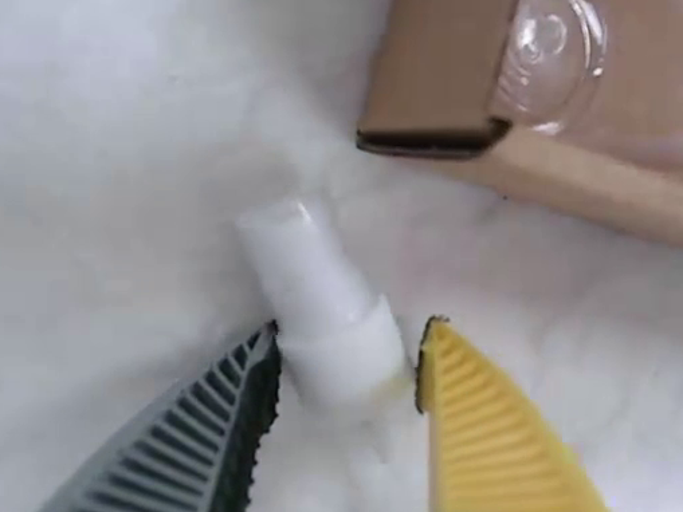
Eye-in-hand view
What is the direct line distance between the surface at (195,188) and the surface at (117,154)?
0.015m
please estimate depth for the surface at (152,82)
0.113m
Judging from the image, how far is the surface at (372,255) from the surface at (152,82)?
0.056m
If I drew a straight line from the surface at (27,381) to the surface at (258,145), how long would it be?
0.063m
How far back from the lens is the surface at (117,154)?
0.113m
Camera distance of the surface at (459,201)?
0.135m
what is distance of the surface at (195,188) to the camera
0.118m
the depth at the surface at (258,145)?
0.120m
